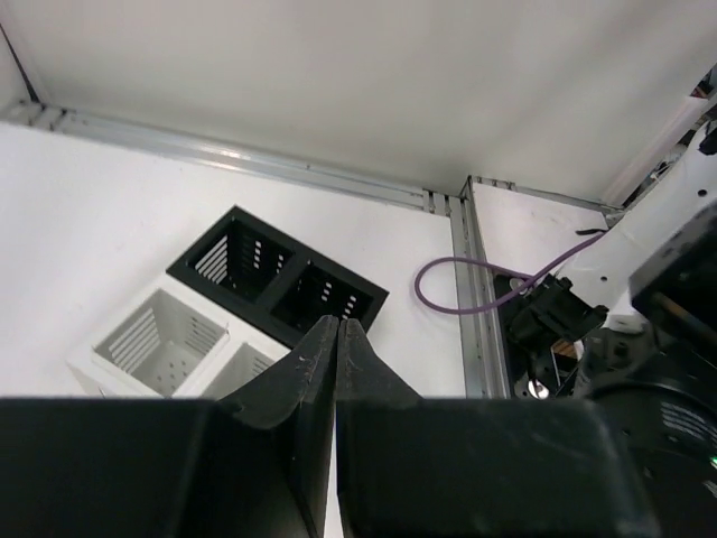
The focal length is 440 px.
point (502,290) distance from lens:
64.4 centimeters
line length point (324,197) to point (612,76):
46.8 centimeters
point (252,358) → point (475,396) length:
29.9 centimeters
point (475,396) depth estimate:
54.8 centimeters
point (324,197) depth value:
68.2 centimeters
